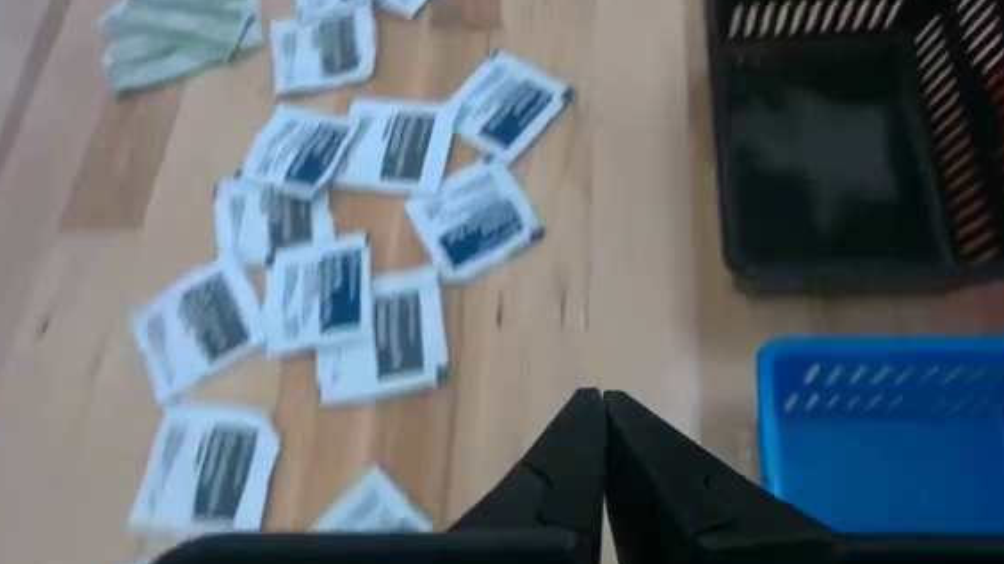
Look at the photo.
Since the square packet at pixel column 200, row 330 won't move, the black bin at pixel column 899, row 180 must go to the left in the image to meet it.
In image terms, the vertical direction the black bin at pixel column 899, row 180 must move to reach the square packet at pixel column 200, row 330 is down.
